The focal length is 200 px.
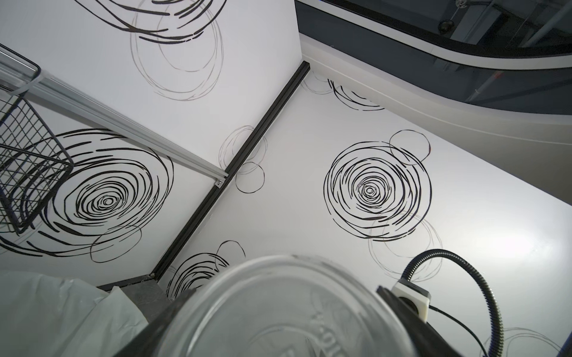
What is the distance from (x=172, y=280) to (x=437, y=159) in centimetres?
99.3

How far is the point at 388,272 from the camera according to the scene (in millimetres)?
589

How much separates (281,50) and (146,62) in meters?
0.414

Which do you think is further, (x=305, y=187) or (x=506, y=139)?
(x=506, y=139)

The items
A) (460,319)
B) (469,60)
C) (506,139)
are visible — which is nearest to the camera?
(460,319)

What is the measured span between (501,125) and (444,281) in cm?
182.0

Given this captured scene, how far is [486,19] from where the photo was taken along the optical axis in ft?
4.920

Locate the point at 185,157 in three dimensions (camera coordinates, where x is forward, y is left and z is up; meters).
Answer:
(0.541, 0.267, 0.059)

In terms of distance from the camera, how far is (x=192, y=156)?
21.85 inches

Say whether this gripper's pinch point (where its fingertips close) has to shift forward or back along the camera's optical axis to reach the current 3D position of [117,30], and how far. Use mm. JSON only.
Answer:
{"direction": "forward", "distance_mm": 226}

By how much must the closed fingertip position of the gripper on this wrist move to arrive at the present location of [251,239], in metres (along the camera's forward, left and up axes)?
(0.610, 0.114, -0.144)

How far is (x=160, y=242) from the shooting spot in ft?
2.240

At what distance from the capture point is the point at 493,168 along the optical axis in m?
0.586

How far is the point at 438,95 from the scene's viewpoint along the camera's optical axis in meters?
1.824

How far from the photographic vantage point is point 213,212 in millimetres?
762

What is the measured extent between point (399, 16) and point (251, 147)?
1944mm

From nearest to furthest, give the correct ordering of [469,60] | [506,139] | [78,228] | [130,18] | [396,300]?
[396,300] < [130,18] < [78,228] < [469,60] < [506,139]

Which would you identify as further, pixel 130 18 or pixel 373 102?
pixel 373 102

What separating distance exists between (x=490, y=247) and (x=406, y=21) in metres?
1.952

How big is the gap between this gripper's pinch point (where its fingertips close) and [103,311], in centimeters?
24.5

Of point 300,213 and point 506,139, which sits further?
point 506,139

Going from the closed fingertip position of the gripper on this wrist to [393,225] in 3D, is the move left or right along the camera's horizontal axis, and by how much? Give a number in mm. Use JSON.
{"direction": "right", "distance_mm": 336}

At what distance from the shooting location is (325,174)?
2.281 feet

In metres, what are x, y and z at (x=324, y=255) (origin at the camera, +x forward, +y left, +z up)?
(0.640, -0.130, -0.225)

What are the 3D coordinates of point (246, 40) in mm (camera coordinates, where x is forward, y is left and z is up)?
(523, 99, 345)

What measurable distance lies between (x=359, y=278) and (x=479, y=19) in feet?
6.939

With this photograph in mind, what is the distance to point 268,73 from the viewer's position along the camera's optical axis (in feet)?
2.157
